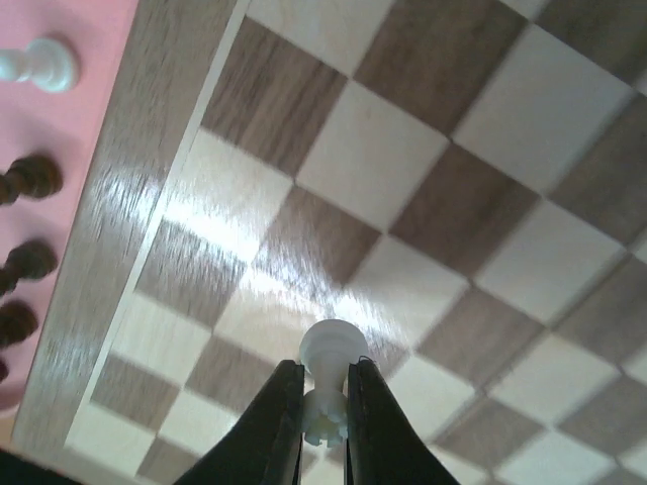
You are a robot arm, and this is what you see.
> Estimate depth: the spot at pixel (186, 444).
It's roughly 160 mm from the lens.
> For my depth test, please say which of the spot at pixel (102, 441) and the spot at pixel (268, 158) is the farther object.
I think the spot at pixel (102, 441).
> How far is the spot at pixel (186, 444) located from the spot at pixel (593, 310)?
Around 155 mm.
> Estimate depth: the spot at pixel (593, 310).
It's roughly 116 mm from the lens.
